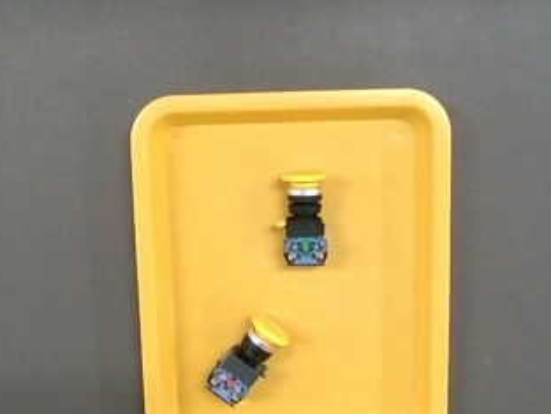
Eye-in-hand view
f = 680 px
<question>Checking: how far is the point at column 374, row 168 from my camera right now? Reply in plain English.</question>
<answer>Looks like 59.5 centimetres.</answer>
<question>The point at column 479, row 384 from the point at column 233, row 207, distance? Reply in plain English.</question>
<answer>I'd say 27.2 centimetres.</answer>
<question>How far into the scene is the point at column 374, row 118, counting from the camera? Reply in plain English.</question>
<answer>It's roughly 59.0 centimetres from the lens.</answer>
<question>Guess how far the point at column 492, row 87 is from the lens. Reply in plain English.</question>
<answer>58.9 centimetres, roughly.</answer>
